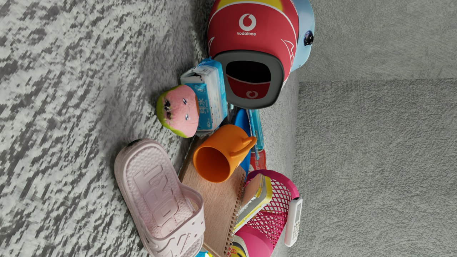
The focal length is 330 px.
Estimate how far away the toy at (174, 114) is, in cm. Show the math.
Edges: (181, 84), (181, 137)
Physical size across the view ≈ 8.5 cm
Size in pixels = 137 − 84 = 53 px
Depth = focal length × physical size ÷ size in pixels = 330 × 8.5 ÷ 53 = 52.9 cm
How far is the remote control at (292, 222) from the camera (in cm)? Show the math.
Edges: (296, 197), (289, 247)
Physical size across the view ≈ 14.3 cm
Size in pixels = √((296 − 289)² + (247 − 197)²) = 50 px
Depth = focal length × physical size ÷ size in pixels = 330 × 14.3 ÷ 50 = 94.4 cm
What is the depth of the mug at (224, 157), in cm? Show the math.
Edges: (240, 127), (201, 177)
Physical size across the view ≈ 11.7 cm
Size in pixels = √((240 − 201)² + (177 − 127)²) = 63 px
Depth = focal length × physical size ÷ size in pixels = 330 × 11.7 ÷ 63 = 61.3 cm
